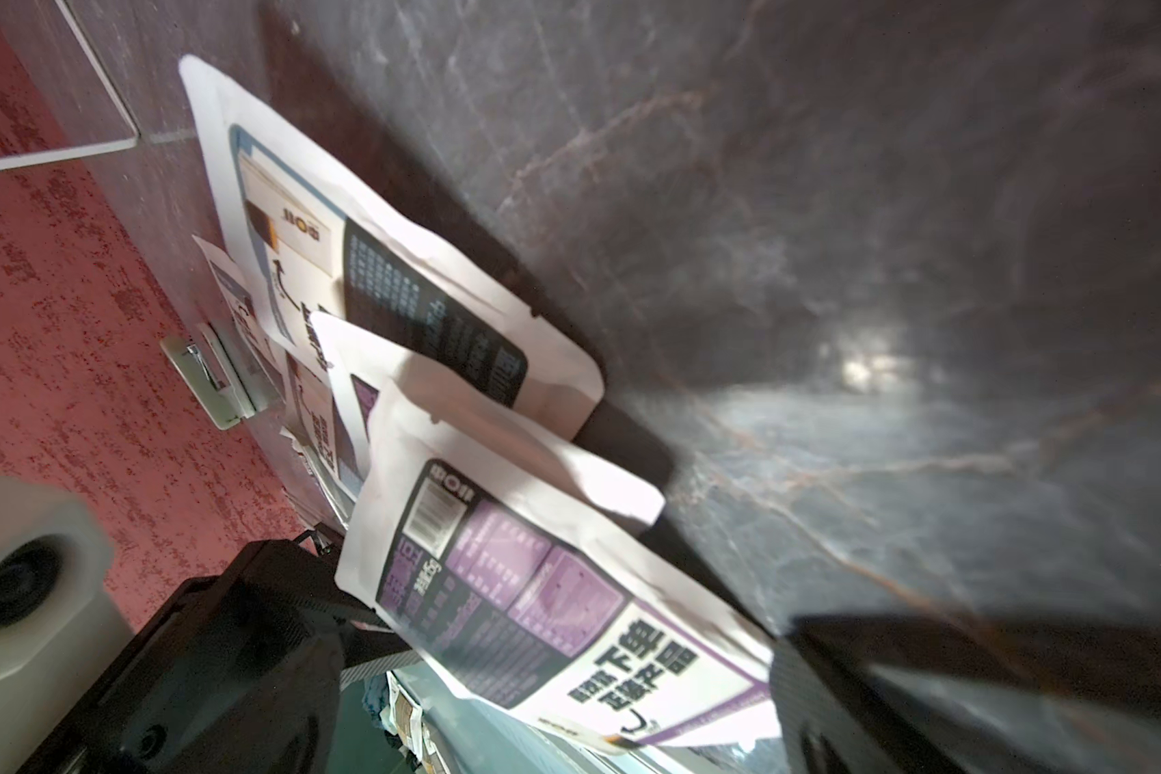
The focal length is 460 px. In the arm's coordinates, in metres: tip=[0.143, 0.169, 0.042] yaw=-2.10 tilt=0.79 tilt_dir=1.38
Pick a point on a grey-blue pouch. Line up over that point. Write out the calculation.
Grey-blue pouch: pixel (397, 285)
Going straight down, the gripper lands at: (596, 611)
Offset right in the picture ≈ -0.072 m
Offset up in the picture ≈ 0.047 m
Picture right, in the arm's axes = (cos(yaw), sin(yaw)) = (cos(-2.10), sin(-2.10)) = (-0.505, -0.863)
Picture up, in the arm's axes = (-sin(yaw), cos(yaw)) = (0.863, -0.505)
Move = offset right × picture right + offset up × picture up = -0.072 × (-0.505, -0.863) + 0.047 × (0.863, -0.505) = (0.077, 0.038) m
Target = tip + move = (0.143, 0.169) + (0.077, 0.038) = (0.220, 0.207) m
Distance to move = √(0.077² + 0.038²) = 0.086 m
Lined up before the move (within 0.02 m)? 0.086 ≥ 0.02, so no
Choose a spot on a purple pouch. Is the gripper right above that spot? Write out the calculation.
Purple pouch: pixel (526, 611)
Going straight down, the gripper lands at: (596, 611)
Offset right in the picture ≈ -0.015 m
Offset up in the picture ≈ -0.009 m
Picture right, in the arm's axes = (cos(yaw), sin(yaw)) = (cos(-2.10), sin(-2.10)) = (-0.505, -0.863)
Picture up, in the arm's axes = (-sin(yaw), cos(yaw)) = (0.863, -0.505)
Move = offset right × picture right + offset up × picture up = -0.015 × (-0.505, -0.863) + (-0.009) × (0.863, -0.505) = (0.000, 0.017) m
Target = tip + move = (0.143, 0.169) + (0.000, 0.017) = (0.143, 0.186) m
Distance to move = √(0.000² + 0.017²) = 0.017 m
Lined up (within 0.02 m)? 0.017 < 0.02, so yes
